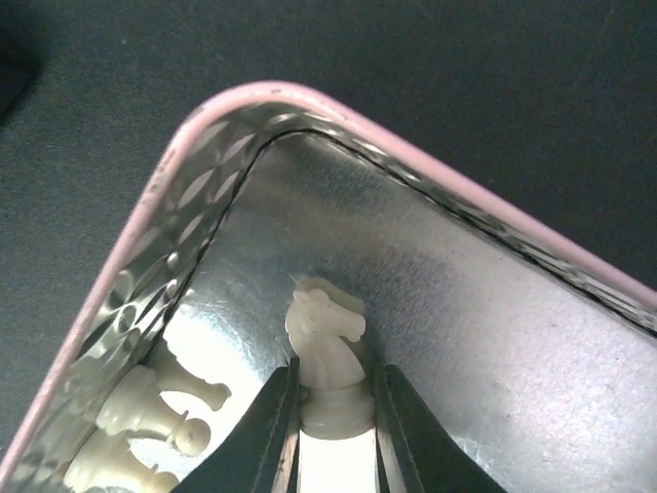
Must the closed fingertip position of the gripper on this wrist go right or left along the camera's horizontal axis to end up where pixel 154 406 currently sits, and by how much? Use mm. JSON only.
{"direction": "left", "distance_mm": 42}

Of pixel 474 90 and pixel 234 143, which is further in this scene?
pixel 474 90

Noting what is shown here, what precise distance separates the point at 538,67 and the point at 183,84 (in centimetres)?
8.0

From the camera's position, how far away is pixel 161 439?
93 mm

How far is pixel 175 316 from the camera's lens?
9.9 centimetres

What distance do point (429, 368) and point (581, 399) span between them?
39 mm

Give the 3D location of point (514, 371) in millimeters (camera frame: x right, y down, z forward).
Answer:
(47, 30, 98)

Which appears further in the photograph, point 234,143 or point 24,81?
point 24,81

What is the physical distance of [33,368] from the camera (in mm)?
106

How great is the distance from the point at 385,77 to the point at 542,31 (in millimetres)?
35

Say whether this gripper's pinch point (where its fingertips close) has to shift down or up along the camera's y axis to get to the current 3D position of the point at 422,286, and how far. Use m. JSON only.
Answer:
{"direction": "up", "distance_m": 0.024}

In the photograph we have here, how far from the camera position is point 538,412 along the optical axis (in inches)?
3.92

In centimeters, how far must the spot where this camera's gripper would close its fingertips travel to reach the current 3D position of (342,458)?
2.3

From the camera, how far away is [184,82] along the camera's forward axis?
9.2cm

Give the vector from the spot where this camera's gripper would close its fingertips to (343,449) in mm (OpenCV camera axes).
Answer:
(2, 19, 7)

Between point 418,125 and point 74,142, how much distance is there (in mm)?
82

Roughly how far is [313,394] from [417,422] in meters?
0.033

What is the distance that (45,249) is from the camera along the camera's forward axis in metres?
0.100

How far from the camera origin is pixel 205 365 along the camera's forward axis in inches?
3.98

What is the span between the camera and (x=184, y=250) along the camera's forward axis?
0.080 meters

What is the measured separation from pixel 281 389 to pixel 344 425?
0.068 feet

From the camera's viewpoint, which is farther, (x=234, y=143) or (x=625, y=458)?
(x=625, y=458)

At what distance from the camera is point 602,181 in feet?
0.301

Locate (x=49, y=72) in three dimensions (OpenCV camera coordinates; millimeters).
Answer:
(-64, -41, 93)

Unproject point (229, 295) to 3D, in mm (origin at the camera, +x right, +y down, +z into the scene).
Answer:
(-23, 12, 98)
